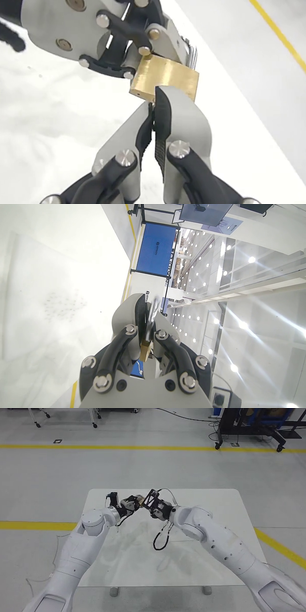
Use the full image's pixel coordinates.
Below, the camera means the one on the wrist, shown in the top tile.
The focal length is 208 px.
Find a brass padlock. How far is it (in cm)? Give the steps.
Position in the image: (166, 78)
Edges: (135, 73), (196, 91)
Apparent size = sqrt((196 - 135)**2 + (91 - 73)**2) = 64 px
Physical size ~ 4.5 cm
Depth = focal length * physical size / apparent size = 208 * 4.5 / 64 = 14.6 cm
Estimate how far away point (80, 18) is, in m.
0.124
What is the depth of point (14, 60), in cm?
34.0
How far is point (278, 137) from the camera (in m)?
1.338
